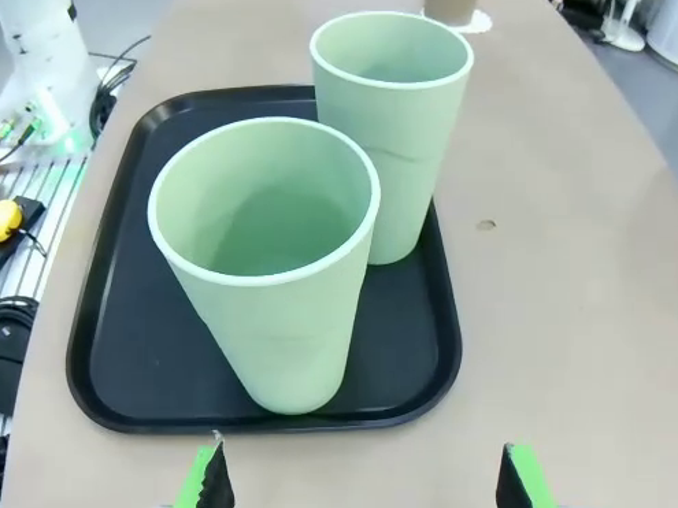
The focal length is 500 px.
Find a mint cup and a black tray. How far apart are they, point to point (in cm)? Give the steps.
Mint cup: at (392, 70), depth ~ 28.3 cm
Black tray: at (148, 370), depth ~ 31.0 cm
Difference across the image ~ 24.8 cm
Depth difference = 31.0 - 28.3 = 2.7 cm
Straight-line distance = sqrt(difference across the image**2 + depth difference**2) = sqrt(24.8**2 + 2.7**2) = 24.9 cm
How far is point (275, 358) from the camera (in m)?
0.214
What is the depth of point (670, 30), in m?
2.063
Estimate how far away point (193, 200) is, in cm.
20.2
